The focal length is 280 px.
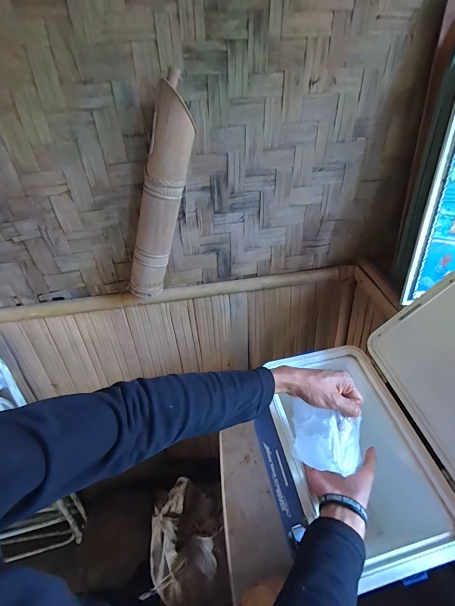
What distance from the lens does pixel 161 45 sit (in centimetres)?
48.3

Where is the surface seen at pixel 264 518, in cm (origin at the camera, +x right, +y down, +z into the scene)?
(9.3, 53.4, 70.2)

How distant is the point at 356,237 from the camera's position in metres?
0.761

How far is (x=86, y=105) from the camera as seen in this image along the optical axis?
0.516 meters

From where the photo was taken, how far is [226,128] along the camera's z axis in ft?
1.873

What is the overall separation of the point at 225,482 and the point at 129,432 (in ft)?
1.761

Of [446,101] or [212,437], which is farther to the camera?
[212,437]

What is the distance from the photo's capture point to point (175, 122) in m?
0.474

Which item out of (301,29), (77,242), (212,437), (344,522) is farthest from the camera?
(212,437)

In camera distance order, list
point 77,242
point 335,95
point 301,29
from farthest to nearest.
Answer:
point 77,242, point 335,95, point 301,29

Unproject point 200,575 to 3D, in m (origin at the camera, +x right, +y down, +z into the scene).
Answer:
(-0.085, 0.872, 0.904)

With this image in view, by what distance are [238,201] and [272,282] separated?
0.237 m

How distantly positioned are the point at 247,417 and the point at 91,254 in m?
0.522

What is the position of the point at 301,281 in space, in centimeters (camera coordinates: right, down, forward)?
(20.8, -6.0, 79.9)

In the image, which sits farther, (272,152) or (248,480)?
(248,480)

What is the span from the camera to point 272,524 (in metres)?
0.692

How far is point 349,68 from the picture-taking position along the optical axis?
0.547 m

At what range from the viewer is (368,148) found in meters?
0.636

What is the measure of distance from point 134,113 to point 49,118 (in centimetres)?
15.2

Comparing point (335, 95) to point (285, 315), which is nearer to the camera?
point (335, 95)

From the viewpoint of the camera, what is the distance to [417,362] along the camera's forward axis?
54.5 cm

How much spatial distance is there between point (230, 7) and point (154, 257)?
17.79 inches

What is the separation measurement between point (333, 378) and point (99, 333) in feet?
2.059
